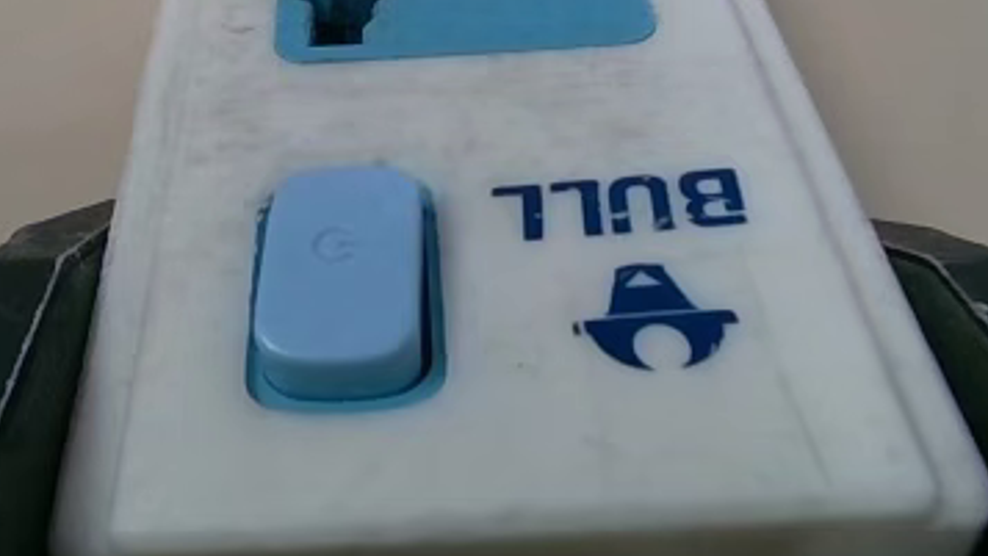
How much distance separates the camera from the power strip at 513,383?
0.066 m
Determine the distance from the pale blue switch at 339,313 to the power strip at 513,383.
0.011 m
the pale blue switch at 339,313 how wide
0.010 m
